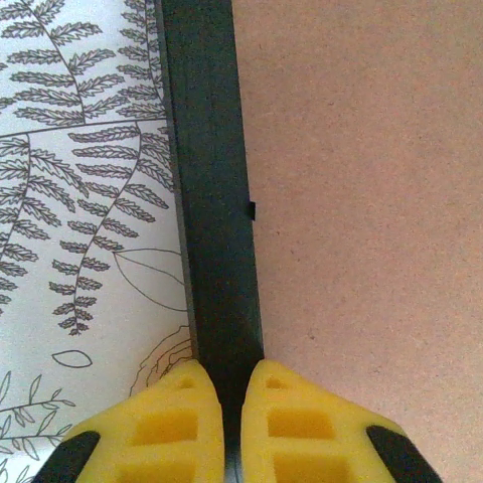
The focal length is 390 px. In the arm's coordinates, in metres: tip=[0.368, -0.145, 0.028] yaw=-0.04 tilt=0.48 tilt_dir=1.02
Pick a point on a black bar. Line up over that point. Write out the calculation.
Black bar: pixel (197, 32)
Where the gripper would land: (221, 368)
Error right in the image ≈ -0.006 m
Error up in the image ≈ 0.081 m
Image right, in the arm's axes = (cos(yaw), sin(yaw)) = (cos(-0.04), sin(-0.04)) = (0.999, -0.040)
Image up, in the arm's axes = (-sin(yaw), cos(yaw)) = (0.040, 0.999)
Move = error right × image right + error up × image up = -0.006 × (0.999, -0.040) + 0.081 × (0.040, 0.999) = (-0.003, 0.081) m
New position = tip + move = (0.368, -0.145) + (-0.003, 0.081) = (0.365, -0.064) m
Distance to move = √((-0.003)² + 0.081²) = 0.081 m
Lined up before the move (within 0.02 m)? 0.081 ≥ 0.02, so no
